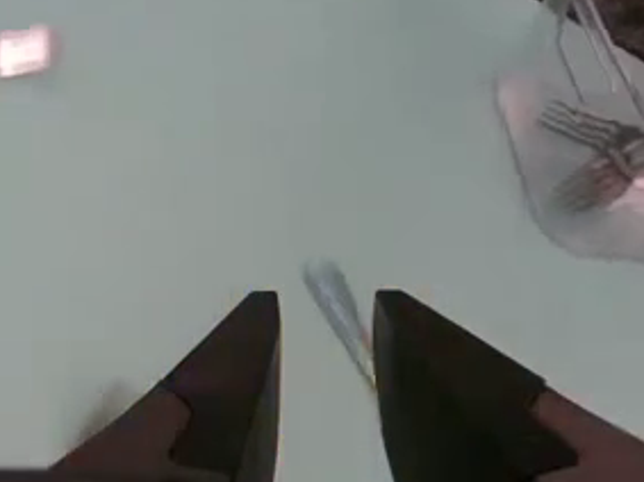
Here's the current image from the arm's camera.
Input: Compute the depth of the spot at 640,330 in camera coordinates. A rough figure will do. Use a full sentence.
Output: The spot at 640,330 lies at roughly 17 inches from the camera.
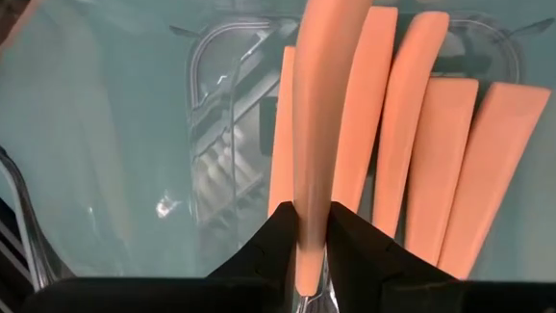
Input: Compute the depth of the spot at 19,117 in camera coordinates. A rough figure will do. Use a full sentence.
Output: The spot at 19,117 lies at roughly 7 inches from the camera.
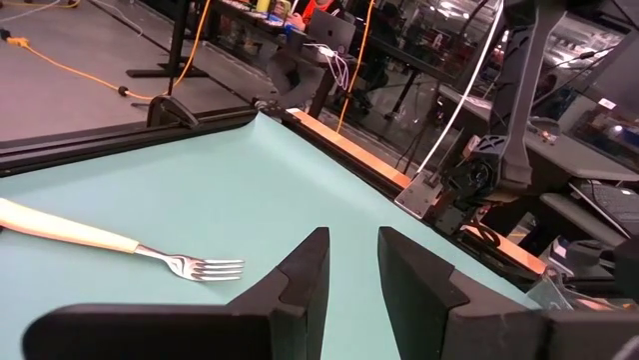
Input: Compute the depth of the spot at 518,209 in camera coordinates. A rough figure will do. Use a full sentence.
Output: The spot at 518,209 lies at roughly 30 inches from the camera.
